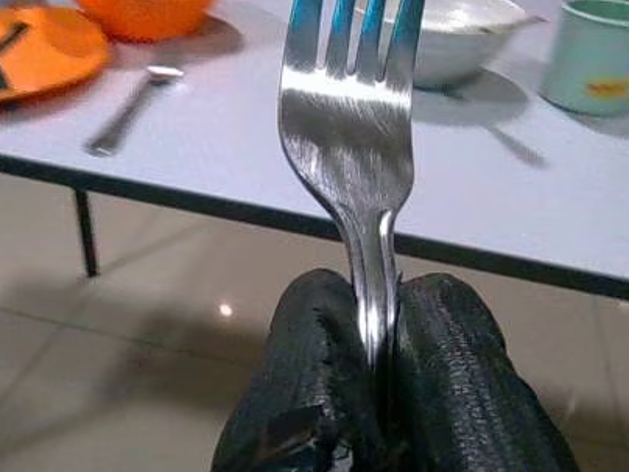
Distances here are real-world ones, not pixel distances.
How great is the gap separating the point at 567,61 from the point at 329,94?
0.449 m

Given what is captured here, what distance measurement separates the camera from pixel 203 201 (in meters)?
0.381

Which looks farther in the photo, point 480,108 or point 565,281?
point 480,108

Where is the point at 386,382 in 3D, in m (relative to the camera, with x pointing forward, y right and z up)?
(0.078, 0.009, -0.018)

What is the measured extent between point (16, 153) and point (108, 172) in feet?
0.216

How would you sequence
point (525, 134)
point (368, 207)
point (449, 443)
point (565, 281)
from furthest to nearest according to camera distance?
point (525, 134), point (565, 281), point (368, 207), point (449, 443)

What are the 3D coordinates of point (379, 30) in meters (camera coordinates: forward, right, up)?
(0.120, 0.012, 0.039)

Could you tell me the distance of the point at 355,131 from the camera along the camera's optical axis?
113 millimetres

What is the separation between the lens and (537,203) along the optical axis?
0.400 metres

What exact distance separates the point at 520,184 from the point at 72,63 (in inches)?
14.22

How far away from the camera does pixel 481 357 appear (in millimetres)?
70

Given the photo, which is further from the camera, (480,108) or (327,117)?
(480,108)

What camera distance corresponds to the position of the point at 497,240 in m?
0.360

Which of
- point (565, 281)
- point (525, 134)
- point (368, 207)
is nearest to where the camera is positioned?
point (368, 207)

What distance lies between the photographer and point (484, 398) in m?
0.063

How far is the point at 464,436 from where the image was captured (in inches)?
2.36

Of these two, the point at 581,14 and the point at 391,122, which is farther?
the point at 581,14

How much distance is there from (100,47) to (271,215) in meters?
0.277

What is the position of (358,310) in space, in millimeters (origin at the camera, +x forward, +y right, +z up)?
(86, 6, -10)

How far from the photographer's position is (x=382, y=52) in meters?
0.120

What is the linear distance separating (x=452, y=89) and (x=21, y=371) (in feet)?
3.111

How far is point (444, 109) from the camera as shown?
51.2 cm

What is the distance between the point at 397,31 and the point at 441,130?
0.372m
